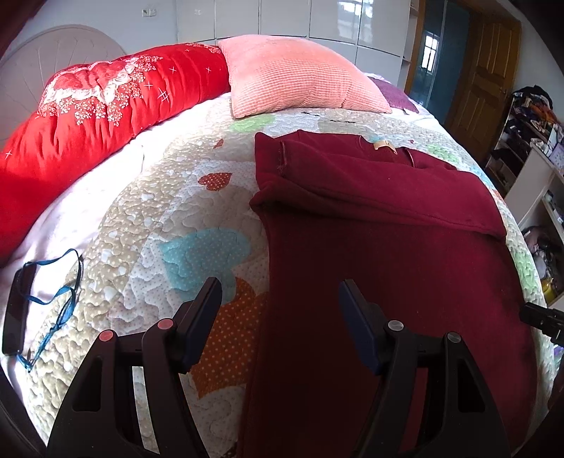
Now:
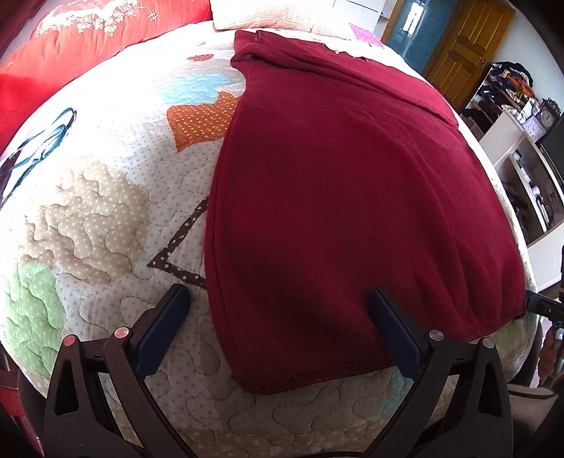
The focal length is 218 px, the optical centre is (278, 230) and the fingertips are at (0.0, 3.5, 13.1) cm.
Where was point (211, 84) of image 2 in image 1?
[227, 255]
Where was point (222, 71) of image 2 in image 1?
[240, 222]
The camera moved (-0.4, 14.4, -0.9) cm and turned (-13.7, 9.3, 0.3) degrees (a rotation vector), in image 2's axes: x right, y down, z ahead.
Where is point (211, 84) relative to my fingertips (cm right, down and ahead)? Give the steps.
Match in image 1: (227, 255)
Lens distortion: too large to triangulate
Depth: about 19.8 cm
Right of the camera: about -7.6 cm
Down from the camera: about -16.7 cm
Offset = (right, down, depth) - fingertips = (-7.6, -16.7, 19.8) - (0.0, 3.5, 13.1) = (-7.6, -20.2, 6.7) cm
Between the fingers? no
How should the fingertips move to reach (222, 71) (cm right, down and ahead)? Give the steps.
Match in image 1: (240, 222)
Lens distortion: too large to triangulate
Depth: about 21.9 cm
Right of the camera: about -7.3 cm
Down from the camera: about -20.6 cm
Offset = (right, down, depth) - fingertips = (-7.3, -20.6, 21.9) - (0.0, 3.5, 13.1) = (-7.3, -24.1, 8.8) cm
Between the fingers? no
